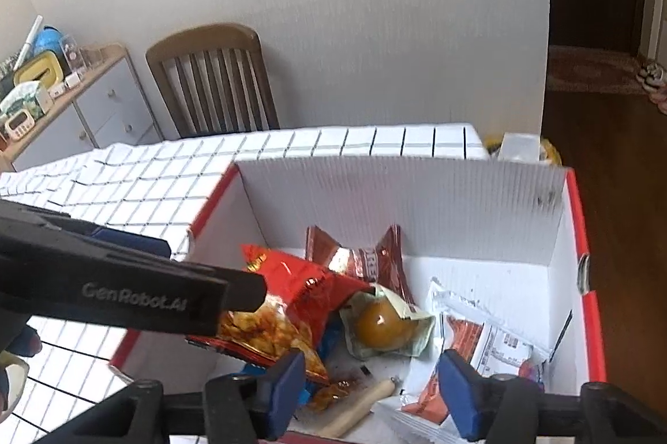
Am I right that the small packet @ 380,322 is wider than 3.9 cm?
Yes.
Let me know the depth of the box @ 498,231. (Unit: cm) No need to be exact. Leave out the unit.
35
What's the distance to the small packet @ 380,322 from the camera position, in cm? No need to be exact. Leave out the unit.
30
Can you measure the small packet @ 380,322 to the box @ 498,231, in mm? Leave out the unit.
129
